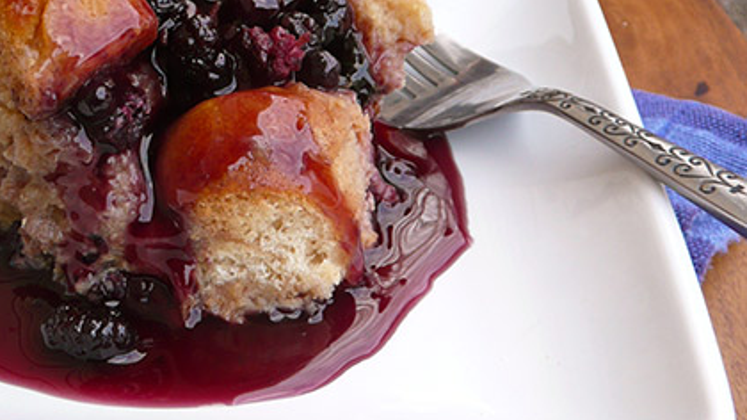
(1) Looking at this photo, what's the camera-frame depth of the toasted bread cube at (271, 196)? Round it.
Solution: ~36 cm
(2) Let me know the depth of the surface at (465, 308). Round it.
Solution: ~37 cm
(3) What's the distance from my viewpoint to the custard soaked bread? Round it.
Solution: ~37 cm
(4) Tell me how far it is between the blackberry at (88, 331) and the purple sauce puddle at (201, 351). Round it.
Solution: ~2 cm
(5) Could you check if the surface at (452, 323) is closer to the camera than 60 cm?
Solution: yes
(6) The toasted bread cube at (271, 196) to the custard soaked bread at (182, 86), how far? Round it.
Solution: ~3 cm
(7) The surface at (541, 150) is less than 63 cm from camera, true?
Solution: yes
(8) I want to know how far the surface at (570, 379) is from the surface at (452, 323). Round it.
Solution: ~3 cm
